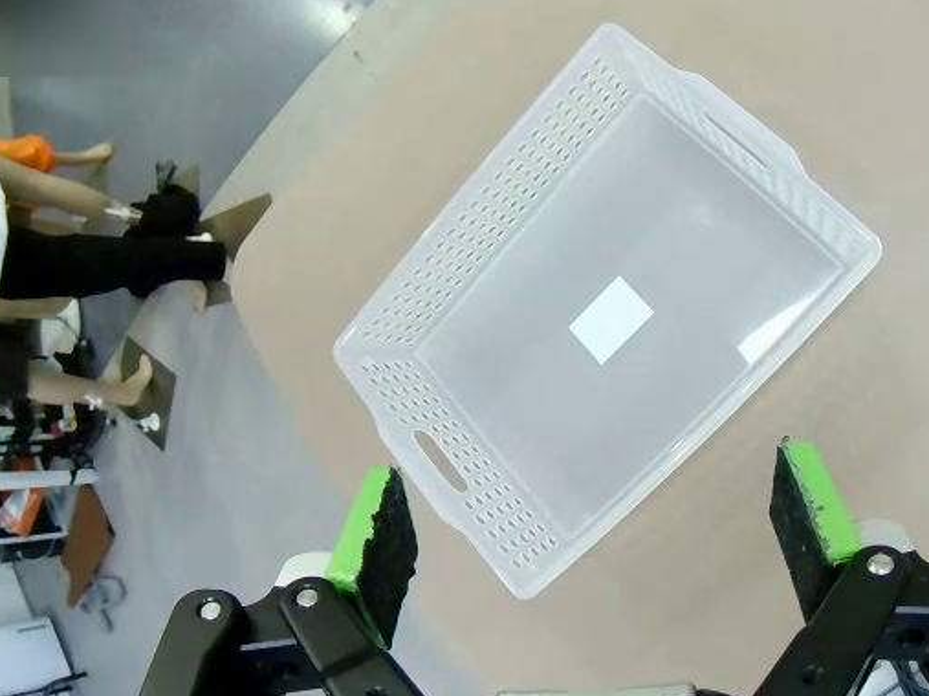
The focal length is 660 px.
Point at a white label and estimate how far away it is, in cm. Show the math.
Location: (614, 315)
Edges: (584, 345), (636, 293)
Size in the image = √((636 - 584)² + (345 - 293)²) = 74 px
Real size ≈ 4.8 cm
Distance = focal length × real size / size in the image = 660 × 4.8 / 74 = 42.8 cm
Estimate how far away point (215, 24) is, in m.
1.78
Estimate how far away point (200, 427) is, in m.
1.54
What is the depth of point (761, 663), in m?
0.37
